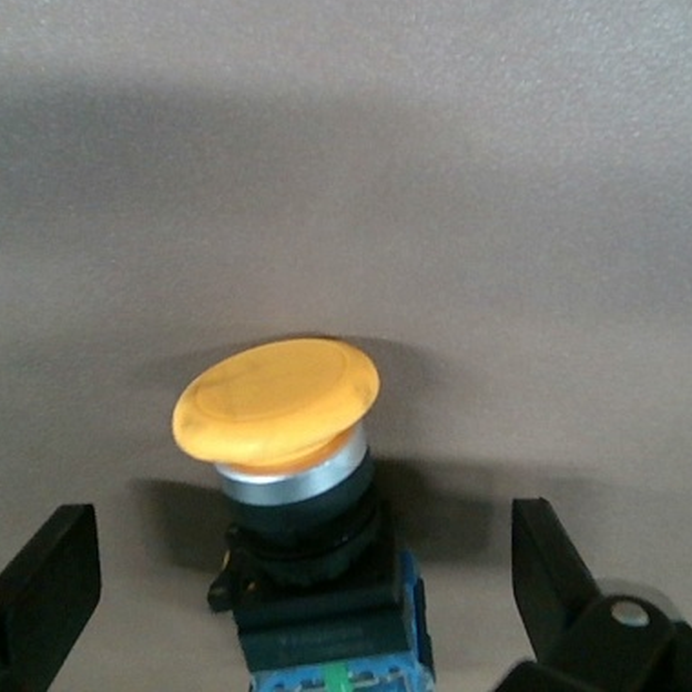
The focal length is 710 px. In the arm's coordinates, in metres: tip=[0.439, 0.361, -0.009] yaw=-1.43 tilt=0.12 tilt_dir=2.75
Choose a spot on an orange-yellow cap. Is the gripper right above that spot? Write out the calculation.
Orange-yellow cap: pixel (281, 405)
Spot straight below the gripper: (305, 514)
Offset right in the image ~ 0.000 m
Offset up in the image ~ 0.040 m
Image right, in the arm's axes = (cos(yaw), sin(yaw)) = (cos(-1.43), sin(-1.43)) = (0.140, -0.990)
Image up, in the arm's axes = (-sin(yaw), cos(yaw)) = (0.990, 0.140)
Move = offset right * image right + offset up * image up = 0.000 * (0.140, -0.990) + 0.040 * (0.990, 0.140) = (0.040, 0.006) m
New position = tip + move = (0.439, 0.361) + (0.040, 0.006) = (0.479, 0.367) m
Length of the move = sqrt(0.040**2 + 0.006**2) = 0.040 m
Lined up (within 0.02 m)? 0.040 >= 0.02, so no
